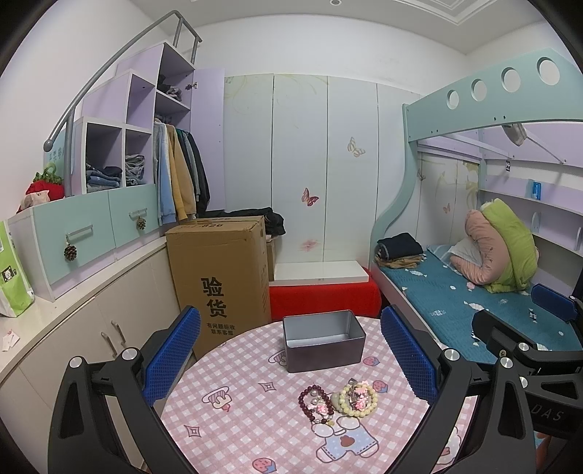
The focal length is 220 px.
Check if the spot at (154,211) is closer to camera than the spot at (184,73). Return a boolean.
true

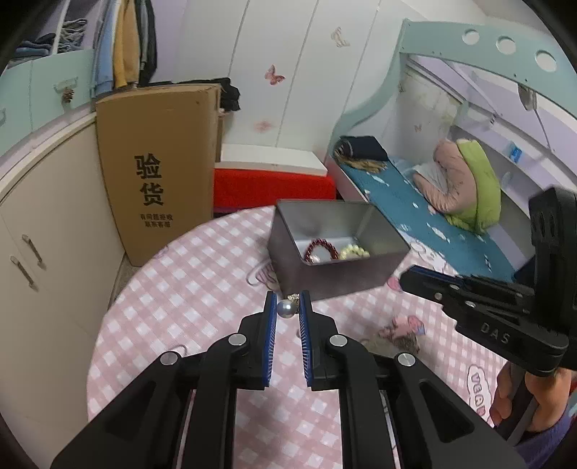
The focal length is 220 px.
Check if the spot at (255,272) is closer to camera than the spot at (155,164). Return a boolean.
true

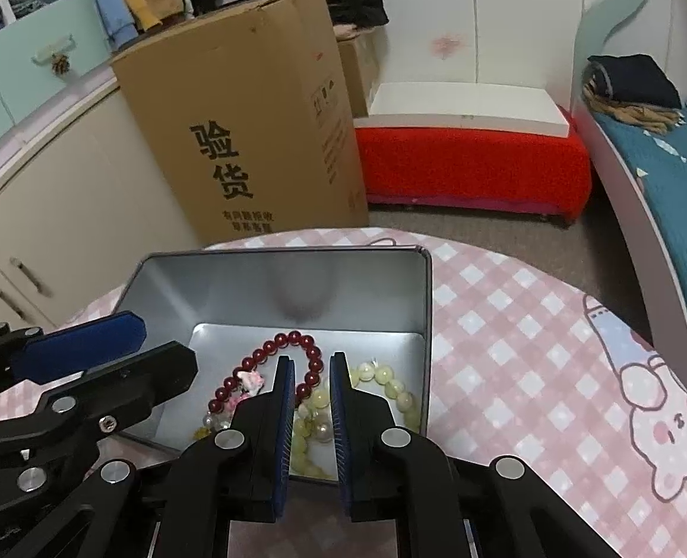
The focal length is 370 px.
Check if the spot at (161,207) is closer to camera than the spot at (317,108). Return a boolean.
false

